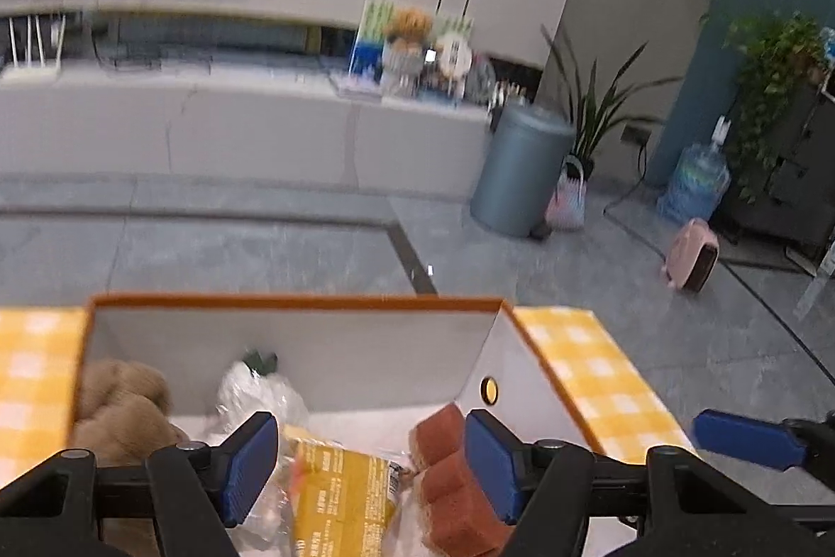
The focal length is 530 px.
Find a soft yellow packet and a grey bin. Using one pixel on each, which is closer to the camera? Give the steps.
Soft yellow packet: at (342, 492), depth ≈ 28.7 cm
Grey bin: at (531, 143), depth ≈ 148.2 cm
Compare the depths: 28.7 < 148.2
Answer: soft yellow packet
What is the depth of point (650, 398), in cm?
51.3
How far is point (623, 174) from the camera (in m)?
2.205
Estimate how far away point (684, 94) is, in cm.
197.7
